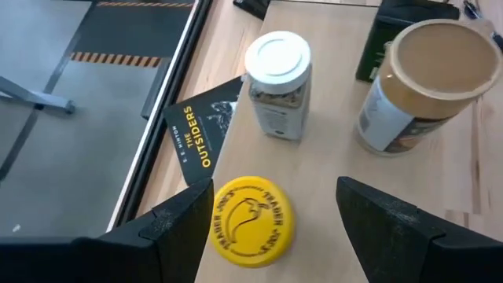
Projected onto the approach axis, the distance from the fingertips to the white-lidded jar at <278, 82> comes to 73mm.
In the gripper's camera frame, the direction toward the yellow-lidded jar at <253, 220> is down.
The along-axis distance from the fingertips to the wide tan round jar at <425, 79> works out to 56mm.
In the photo, the book at <206, 134> is found to the left of the gripper.
The range from the camera to the yellow-lidded jar at <253, 220> is 136mm.
